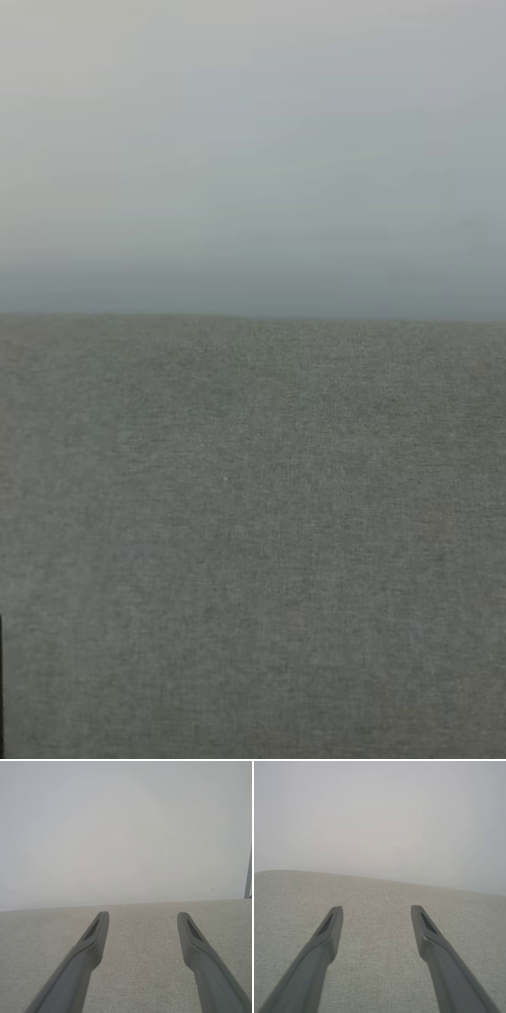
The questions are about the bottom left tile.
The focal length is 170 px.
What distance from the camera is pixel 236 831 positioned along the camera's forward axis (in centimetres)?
48.2

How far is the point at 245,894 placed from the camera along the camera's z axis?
1.822ft

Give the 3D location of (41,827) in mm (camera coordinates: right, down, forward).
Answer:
(-258, -183, 552)

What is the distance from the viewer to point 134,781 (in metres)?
0.478

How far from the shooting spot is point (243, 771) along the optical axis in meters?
0.415

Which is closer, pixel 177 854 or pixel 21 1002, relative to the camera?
pixel 21 1002

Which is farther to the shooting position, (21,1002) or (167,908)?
(167,908)

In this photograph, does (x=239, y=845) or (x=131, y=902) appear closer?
(x=239, y=845)

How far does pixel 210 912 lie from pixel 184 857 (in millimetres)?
239

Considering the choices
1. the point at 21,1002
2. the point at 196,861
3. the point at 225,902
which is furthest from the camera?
the point at 196,861

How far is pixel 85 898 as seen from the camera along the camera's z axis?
65.8 cm

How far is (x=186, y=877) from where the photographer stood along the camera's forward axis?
0.577 meters

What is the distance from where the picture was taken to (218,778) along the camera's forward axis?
0.436 meters

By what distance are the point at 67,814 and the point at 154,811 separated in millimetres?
260

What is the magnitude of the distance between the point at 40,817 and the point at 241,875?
2.150 ft

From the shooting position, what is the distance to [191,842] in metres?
0.525

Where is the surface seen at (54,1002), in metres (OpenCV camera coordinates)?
(-0.024, 0.039, 0.059)

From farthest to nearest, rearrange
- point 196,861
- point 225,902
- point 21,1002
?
point 196,861
point 225,902
point 21,1002

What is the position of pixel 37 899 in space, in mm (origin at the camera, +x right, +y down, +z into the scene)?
(-331, 47, 681)

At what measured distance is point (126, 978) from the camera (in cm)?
25.1

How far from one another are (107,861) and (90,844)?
0.075 metres

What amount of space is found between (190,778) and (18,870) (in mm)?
622

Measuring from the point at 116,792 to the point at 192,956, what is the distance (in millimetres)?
520
